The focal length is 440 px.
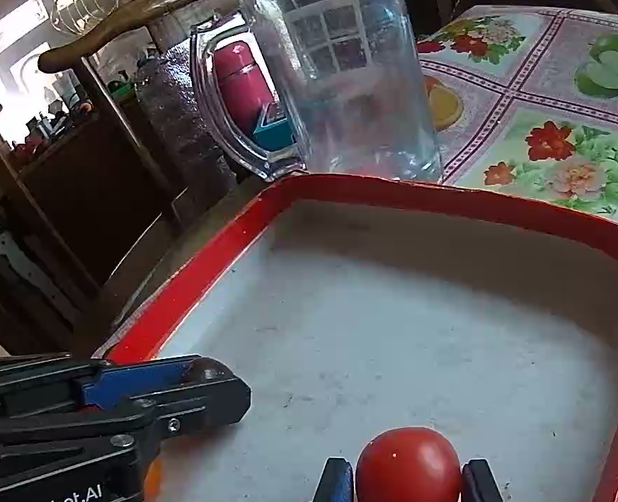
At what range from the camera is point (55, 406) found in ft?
0.49

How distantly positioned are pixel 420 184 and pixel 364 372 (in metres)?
0.09

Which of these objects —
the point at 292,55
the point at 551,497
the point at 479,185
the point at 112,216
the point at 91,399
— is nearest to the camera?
the point at 551,497

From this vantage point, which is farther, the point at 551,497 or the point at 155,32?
the point at 155,32

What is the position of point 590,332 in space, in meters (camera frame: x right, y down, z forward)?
(0.105, 0.026, 0.137)

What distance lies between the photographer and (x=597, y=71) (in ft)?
0.84

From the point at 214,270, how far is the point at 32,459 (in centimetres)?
15.1

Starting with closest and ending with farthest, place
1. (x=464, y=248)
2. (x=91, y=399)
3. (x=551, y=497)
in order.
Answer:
1. (x=551, y=497)
2. (x=91, y=399)
3. (x=464, y=248)

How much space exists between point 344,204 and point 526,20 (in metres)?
0.26

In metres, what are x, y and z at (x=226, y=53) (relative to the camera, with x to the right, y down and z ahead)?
(-0.085, -0.192, 0.386)

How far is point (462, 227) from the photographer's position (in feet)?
0.63

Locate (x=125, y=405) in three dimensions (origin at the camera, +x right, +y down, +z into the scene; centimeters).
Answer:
(-6.1, 4.5, 12.6)

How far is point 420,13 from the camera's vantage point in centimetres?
152.8

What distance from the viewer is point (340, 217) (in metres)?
0.24

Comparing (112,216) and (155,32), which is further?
(112,216)

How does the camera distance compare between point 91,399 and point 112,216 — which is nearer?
point 91,399

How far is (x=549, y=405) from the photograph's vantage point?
123 millimetres

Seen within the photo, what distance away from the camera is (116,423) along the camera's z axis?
0.12m

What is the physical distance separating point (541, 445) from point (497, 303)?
0.07 metres

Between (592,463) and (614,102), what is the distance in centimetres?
25.2

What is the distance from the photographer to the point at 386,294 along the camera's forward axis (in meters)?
0.19

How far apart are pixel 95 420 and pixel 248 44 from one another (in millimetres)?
380

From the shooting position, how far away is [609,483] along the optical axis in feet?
0.27
